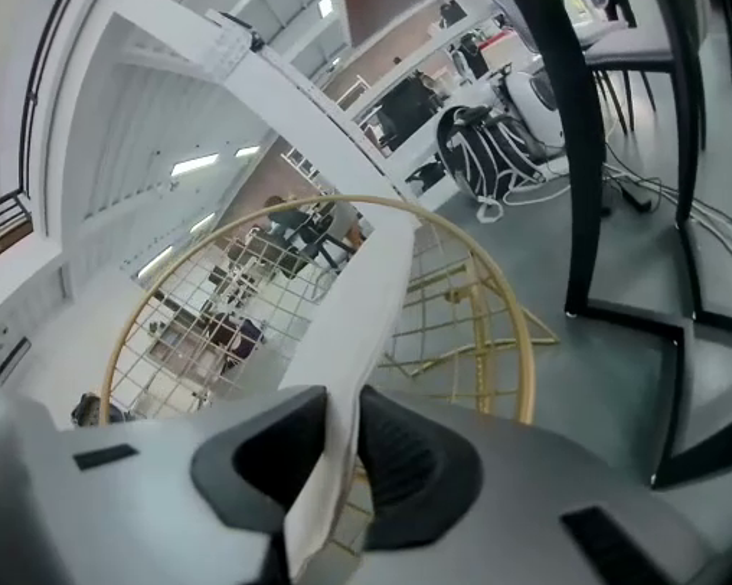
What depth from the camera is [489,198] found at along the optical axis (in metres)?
0.837

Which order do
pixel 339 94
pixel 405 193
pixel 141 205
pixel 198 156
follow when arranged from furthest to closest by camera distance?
pixel 339 94 > pixel 198 156 > pixel 141 205 > pixel 405 193

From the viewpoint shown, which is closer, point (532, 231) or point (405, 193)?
point (532, 231)

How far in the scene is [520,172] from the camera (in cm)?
76.5

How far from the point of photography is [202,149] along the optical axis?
2.785m

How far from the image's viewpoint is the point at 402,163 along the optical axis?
44.39 inches

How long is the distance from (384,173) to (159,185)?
3783mm

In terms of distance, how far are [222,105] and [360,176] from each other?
348.3 centimetres

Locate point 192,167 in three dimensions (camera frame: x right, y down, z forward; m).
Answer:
(-2.542, -1.847, 2.334)

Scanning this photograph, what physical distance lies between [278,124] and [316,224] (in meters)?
1.590

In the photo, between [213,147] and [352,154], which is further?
[213,147]

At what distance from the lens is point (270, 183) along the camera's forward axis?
503.0 centimetres

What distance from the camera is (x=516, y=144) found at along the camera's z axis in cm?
73.0

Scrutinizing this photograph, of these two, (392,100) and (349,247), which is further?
(392,100)

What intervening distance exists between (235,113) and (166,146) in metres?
1.620

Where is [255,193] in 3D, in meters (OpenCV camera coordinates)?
(-2.863, -2.600, 4.940)

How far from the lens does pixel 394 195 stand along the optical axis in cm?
107.3

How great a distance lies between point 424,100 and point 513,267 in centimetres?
201.0

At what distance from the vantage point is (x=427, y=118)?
5.769 feet

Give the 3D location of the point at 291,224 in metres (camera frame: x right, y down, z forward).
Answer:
(-0.902, -0.842, 2.493)

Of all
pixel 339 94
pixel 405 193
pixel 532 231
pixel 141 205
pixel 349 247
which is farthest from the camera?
pixel 339 94

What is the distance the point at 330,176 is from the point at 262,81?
56.0 centimetres

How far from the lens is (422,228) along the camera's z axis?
3.815ft
